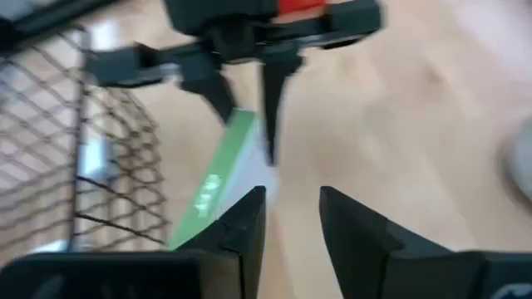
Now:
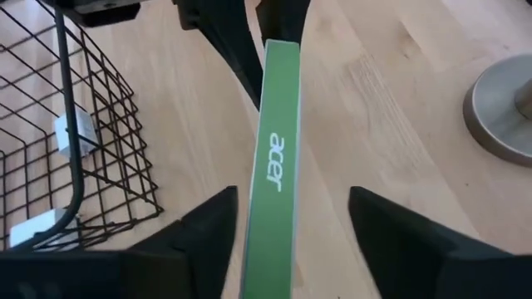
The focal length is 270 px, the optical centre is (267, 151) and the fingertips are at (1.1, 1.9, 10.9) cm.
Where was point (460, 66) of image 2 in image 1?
[499, 110]
